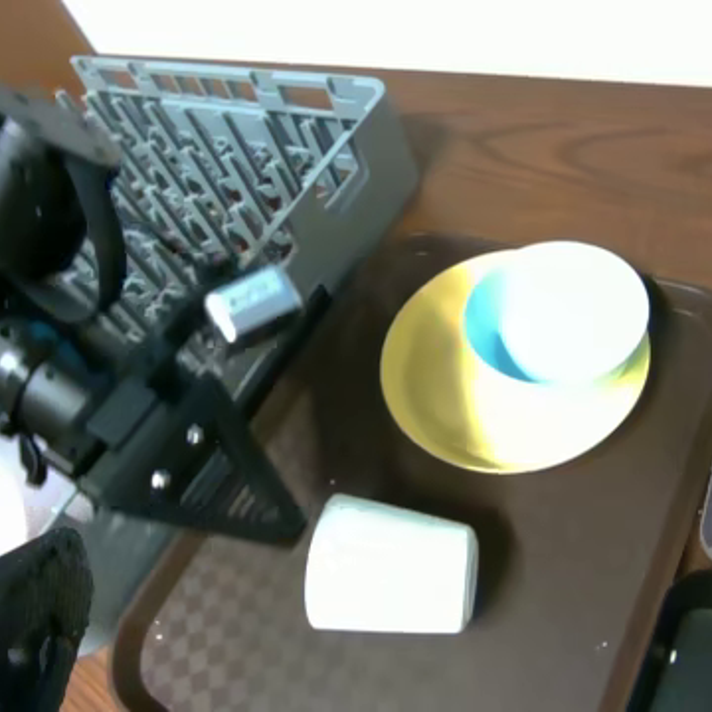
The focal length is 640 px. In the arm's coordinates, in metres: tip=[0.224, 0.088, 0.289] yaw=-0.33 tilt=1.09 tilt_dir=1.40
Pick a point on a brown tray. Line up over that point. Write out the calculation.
Brown tray: pixel (562, 596)
Where the gripper would land: below the picture
Gap right in the picture ~ 0.008 m
Gap up in the picture ~ 0.079 m
Picture right, in the arm's axes = (cos(yaw), sin(yaw)) = (cos(-0.33), sin(-0.33)) = (0.946, -0.324)
Picture up, in the arm's axes = (-sin(yaw), cos(yaw)) = (0.324, 0.946)
Move = gap right * picture right + gap up * picture up = 0.008 * (0.946, -0.324) + 0.079 * (0.324, 0.946) = (0.033, 0.072) m
New position = tip + move = (0.224, 0.088) + (0.033, 0.072) = (0.257, 0.160) m
Length of the move = sqrt(0.033**2 + 0.072**2) = 0.079 m
Lined up to begin with (within 0.02 m)? 0.079 >= 0.02, so no
